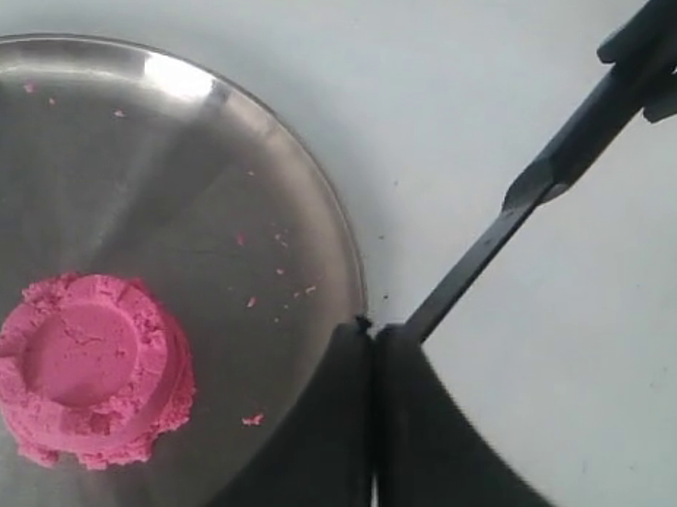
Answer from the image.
[INFO] foreground pick, the steel plate at x=265, y=146 vs the pink dough at x=88, y=370: the pink dough
[INFO] 3D distance between pixel x=568, y=396 and the steel plate at x=265, y=146: 191 mm
[INFO] farther target (pixel x=87, y=471, pixel x=125, y=6): pixel x=125, y=6
[INFO] pixel x=173, y=440 z-depth: 313 mm
[INFO] depth at pixel x=328, y=161: 374 mm
[INFO] camera range to pixel x=268, y=132: 356 mm
